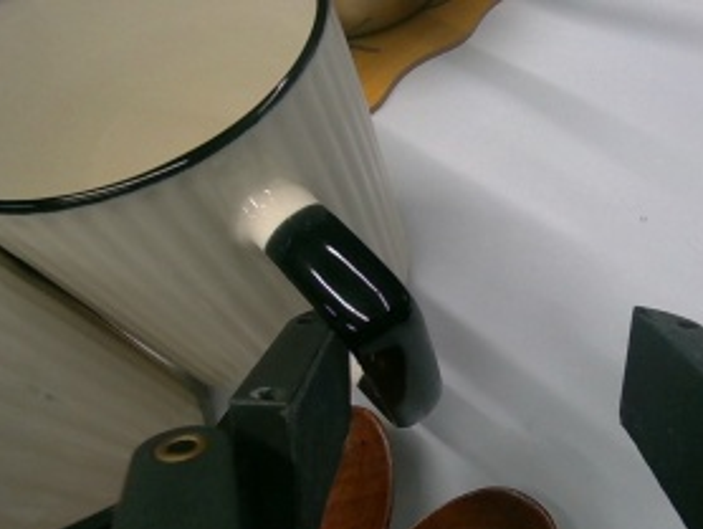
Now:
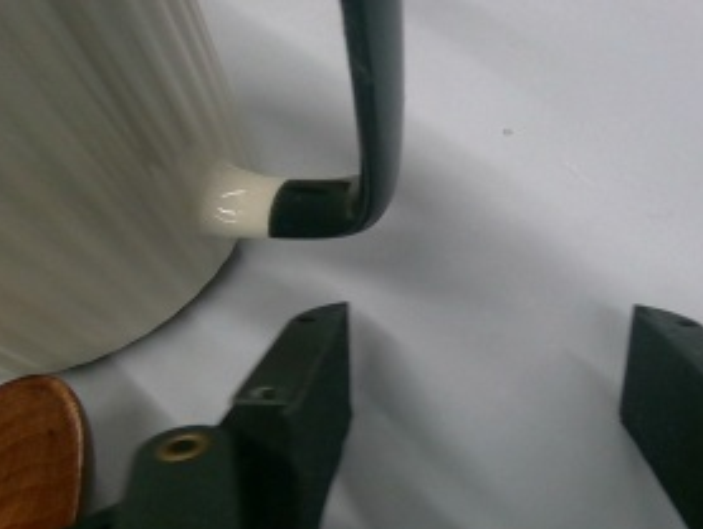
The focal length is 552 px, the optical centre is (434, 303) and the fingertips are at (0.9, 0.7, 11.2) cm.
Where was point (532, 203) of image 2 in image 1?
[666, 275]
